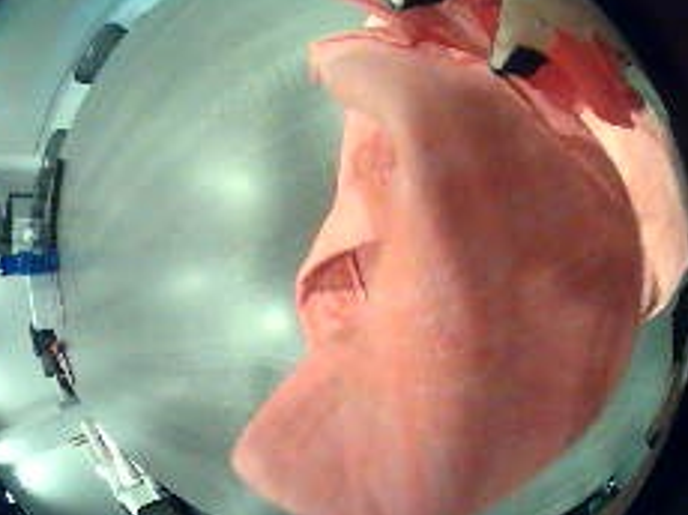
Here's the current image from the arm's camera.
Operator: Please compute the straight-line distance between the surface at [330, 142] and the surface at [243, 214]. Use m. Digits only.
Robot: 0.078
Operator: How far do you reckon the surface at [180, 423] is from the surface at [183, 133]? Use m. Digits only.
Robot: 0.327
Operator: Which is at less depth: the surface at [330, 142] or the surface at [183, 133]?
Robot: surface at [330, 142]
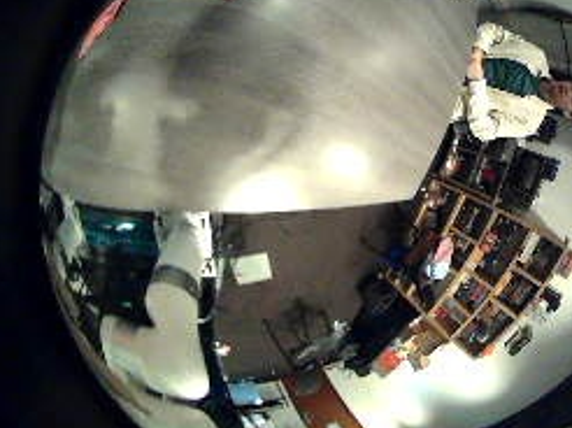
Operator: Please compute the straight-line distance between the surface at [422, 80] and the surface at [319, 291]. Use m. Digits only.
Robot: 1.953
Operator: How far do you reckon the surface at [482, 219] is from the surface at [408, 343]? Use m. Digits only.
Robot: 1.737
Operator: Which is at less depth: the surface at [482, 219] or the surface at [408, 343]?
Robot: surface at [482, 219]
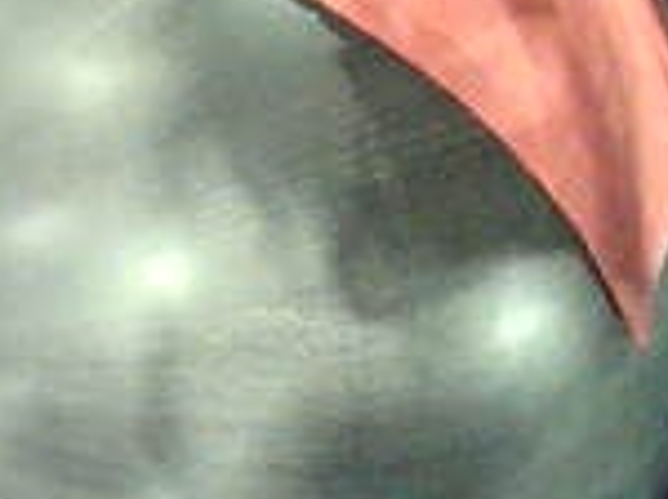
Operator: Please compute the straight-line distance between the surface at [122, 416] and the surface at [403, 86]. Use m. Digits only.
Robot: 0.208
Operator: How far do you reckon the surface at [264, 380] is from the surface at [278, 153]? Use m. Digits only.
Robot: 0.093
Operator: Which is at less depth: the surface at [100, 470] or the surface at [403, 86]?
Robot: surface at [403, 86]
